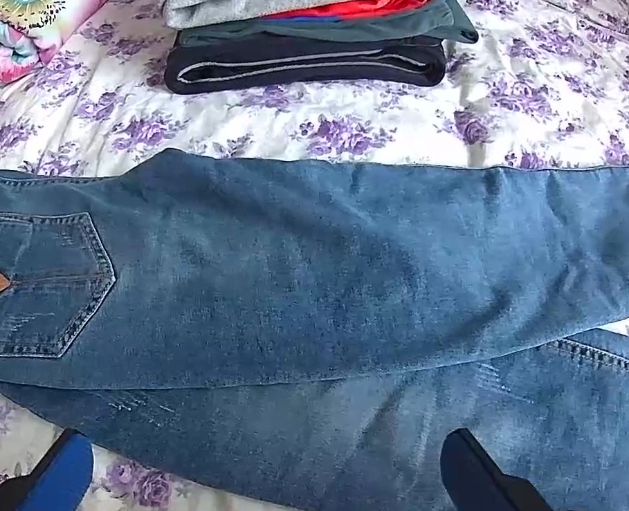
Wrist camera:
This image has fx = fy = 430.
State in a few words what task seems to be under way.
Folding laundry

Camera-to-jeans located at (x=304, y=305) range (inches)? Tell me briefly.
Looks like 9.0 inches.

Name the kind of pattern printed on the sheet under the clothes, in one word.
Floral

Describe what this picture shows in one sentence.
A pair of blue jeans lies partly folded on a sheet with purple flowers, with a stack of folded clothes behind it and two gripper tips at the bottom edge.

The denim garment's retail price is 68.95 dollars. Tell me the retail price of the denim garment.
The denim garment's retail price is 68.95 dollars.

